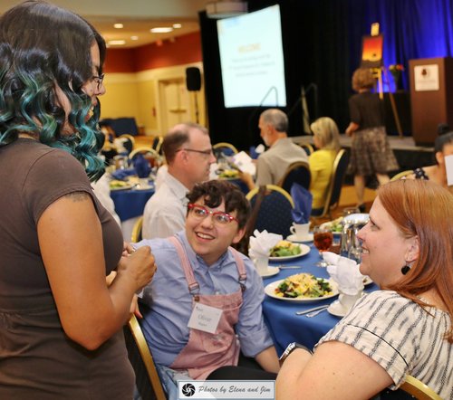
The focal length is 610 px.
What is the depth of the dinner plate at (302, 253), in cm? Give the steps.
Opposite edges: (269, 259), (310, 247)
True span across the line of sight ≈ 20.6 cm
Apparent span = √((310 - 269)² + (259 - 247)²) = 43 px
Distance = focal length · true span / apparent span = 610 · 20.6 / 43 = 292.2 cm
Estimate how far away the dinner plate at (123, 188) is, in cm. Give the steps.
Opposite edges: (110, 188), (133, 188)
True span across the line of sight ≈ 21.5 cm
Apparent span = 133 - 110 = 23 px
Distance = focal length · true span / apparent span = 610 · 21.5 / 23 = 570.2 cm
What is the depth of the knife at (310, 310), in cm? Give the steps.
Opposite edges: (296, 314), (328, 305)
True span across the line of sight ≈ 12.5 cm
Apparent span = √((328 - 296)² + (314 - 305)²) = 33 px
Distance = focal length · true span / apparent span = 610 · 12.5 / 33 = 231.1 cm
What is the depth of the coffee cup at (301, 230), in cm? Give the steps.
Opposite edges: (289, 236), (310, 236)
True span across the line of sight ≈ 11.4 cm
Apparent span = 310 - 289 = 21 px
Distance = focal length · true span / apparent span = 610 · 11.4 / 21 = 331.1 cm
